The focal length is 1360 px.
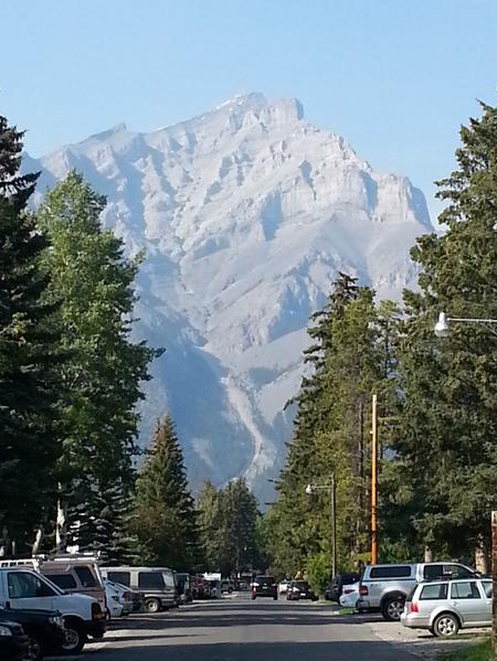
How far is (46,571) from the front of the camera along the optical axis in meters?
35.3

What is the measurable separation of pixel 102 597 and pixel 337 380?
42.9 metres

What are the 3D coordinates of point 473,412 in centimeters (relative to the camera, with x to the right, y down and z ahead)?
(831, 302, 5059)

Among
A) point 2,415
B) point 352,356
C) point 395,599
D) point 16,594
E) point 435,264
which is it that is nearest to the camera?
point 16,594

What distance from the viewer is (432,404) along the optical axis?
51.1m

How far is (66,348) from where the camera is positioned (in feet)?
161

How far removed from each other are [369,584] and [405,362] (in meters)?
9.45

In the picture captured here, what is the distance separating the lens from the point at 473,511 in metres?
50.5

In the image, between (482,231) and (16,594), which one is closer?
(16,594)

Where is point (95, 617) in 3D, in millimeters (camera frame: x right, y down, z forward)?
(-3452, 6480, 30721)

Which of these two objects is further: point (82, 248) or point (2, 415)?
point (82, 248)

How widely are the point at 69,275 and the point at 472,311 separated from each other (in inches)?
627

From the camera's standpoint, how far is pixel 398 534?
210ft

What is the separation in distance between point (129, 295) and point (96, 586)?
71.2ft

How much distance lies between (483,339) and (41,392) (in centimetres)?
1711

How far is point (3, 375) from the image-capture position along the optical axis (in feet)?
123

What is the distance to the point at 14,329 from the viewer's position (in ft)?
118

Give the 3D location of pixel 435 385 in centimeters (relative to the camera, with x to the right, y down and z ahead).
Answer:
(704, 208, 5147)

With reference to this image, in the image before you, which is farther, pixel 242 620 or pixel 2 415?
pixel 242 620

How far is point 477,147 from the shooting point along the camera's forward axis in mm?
54708

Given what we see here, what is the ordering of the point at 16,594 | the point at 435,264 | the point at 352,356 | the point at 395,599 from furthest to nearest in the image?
the point at 352,356 → the point at 435,264 → the point at 395,599 → the point at 16,594

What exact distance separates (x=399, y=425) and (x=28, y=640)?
31265 millimetres

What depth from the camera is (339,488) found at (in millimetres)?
78523
